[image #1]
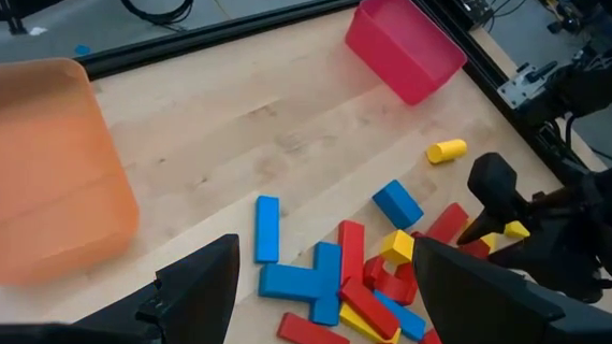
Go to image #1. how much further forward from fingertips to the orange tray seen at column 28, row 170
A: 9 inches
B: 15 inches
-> A
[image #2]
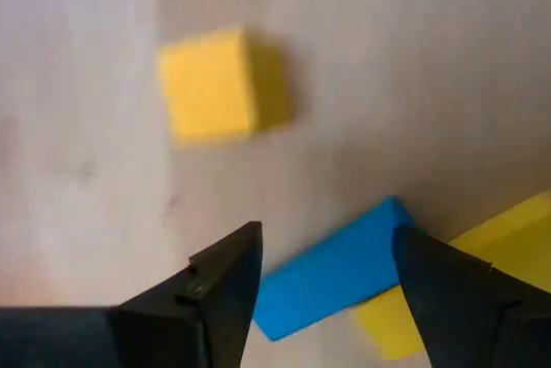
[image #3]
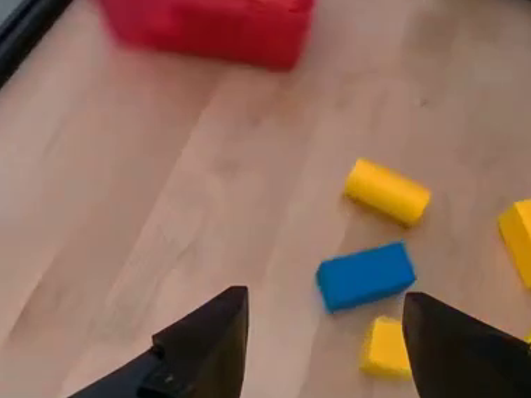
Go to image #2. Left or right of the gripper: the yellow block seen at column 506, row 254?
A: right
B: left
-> A
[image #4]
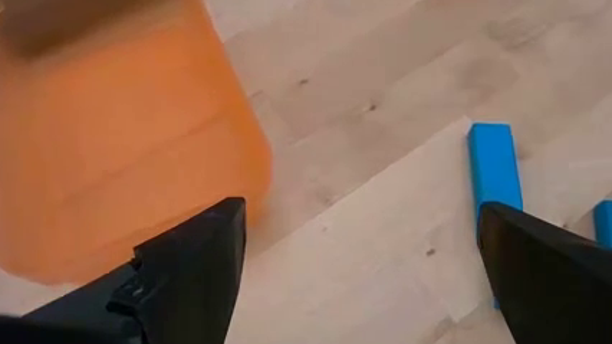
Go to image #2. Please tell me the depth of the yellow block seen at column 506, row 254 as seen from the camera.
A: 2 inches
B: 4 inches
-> B
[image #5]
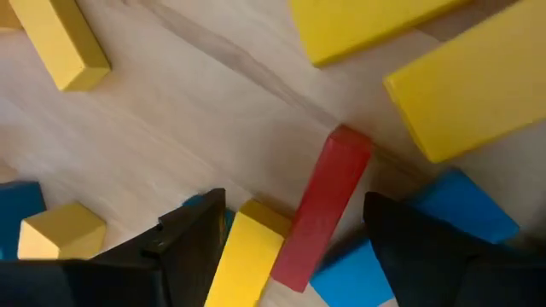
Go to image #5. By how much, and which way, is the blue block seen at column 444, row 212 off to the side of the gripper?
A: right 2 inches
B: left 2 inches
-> A
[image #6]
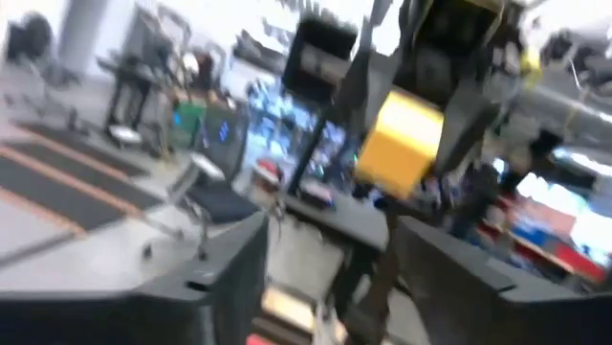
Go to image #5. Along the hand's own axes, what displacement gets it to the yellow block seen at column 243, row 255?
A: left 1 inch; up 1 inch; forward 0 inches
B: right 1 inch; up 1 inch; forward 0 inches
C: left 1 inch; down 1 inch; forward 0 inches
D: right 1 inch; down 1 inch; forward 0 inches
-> C
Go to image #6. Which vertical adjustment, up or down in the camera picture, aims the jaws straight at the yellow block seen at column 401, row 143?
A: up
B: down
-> A
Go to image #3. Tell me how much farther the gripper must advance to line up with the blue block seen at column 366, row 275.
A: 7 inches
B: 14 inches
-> A
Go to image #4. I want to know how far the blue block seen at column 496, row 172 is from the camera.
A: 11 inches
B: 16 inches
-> A
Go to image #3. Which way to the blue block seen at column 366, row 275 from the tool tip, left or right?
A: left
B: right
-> B
